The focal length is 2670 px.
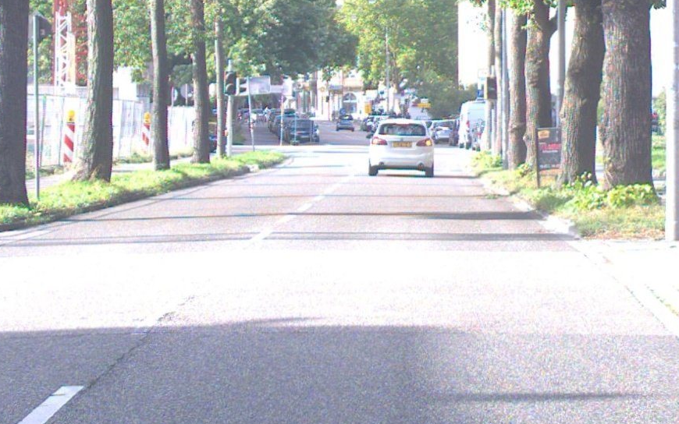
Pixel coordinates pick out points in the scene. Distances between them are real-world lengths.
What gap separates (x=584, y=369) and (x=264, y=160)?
211 feet

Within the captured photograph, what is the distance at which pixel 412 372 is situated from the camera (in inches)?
555

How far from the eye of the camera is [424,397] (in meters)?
12.9

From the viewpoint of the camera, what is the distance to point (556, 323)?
16807 millimetres

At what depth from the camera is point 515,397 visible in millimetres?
12977

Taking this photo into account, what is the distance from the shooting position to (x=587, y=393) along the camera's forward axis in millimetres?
12973

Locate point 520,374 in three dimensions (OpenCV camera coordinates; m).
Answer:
(0.94, 0.84, 13.88)

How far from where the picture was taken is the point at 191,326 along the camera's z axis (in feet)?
54.6

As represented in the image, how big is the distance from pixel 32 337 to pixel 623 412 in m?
5.09

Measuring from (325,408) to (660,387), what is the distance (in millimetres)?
1930

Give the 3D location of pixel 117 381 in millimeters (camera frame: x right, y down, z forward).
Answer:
(-1134, 858, 13719)

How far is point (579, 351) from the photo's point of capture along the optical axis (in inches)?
597

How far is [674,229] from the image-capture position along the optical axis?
1111 inches

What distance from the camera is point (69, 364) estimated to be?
47.7 ft

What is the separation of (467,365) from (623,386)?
127cm

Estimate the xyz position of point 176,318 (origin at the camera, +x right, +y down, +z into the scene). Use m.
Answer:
(-1.06, 0.68, 17.40)
